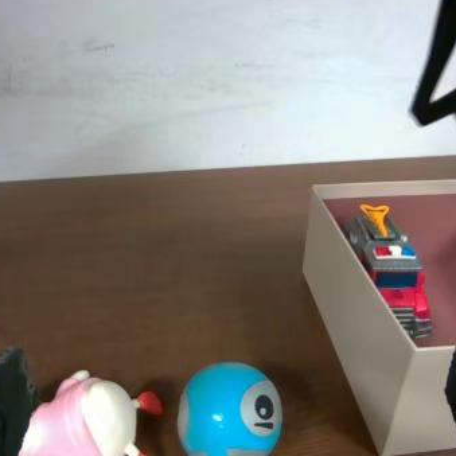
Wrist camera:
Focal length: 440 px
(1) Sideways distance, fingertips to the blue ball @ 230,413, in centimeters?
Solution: left: 0.7 centimetres
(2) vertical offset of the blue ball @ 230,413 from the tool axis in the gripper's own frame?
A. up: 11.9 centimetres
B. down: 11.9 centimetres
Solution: B
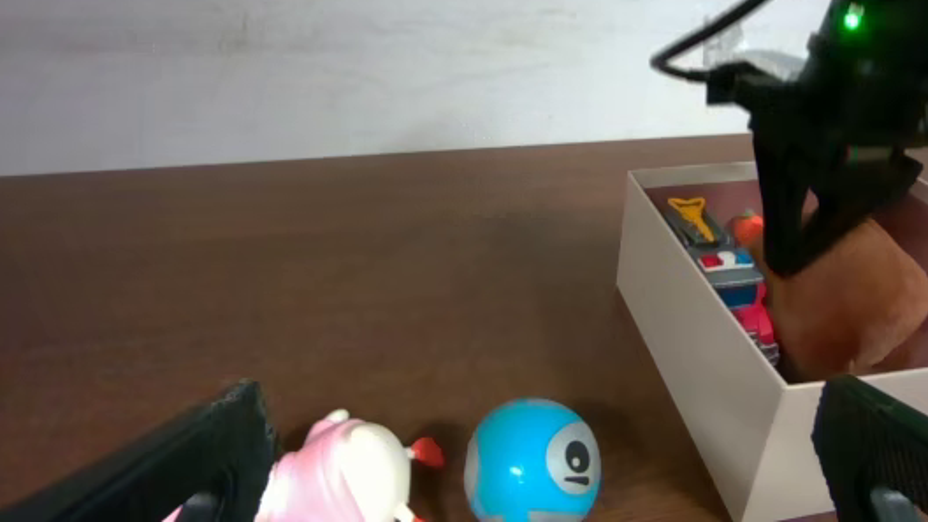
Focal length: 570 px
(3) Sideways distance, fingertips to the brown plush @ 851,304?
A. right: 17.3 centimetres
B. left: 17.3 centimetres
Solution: A
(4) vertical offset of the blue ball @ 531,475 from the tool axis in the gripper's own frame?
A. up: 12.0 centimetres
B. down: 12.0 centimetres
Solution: B
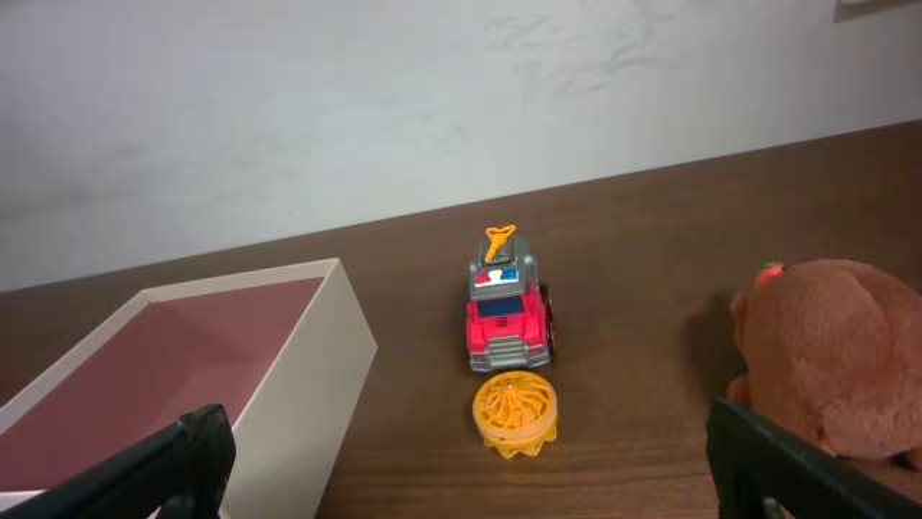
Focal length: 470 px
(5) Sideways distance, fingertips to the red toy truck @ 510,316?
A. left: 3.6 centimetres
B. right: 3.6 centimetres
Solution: B
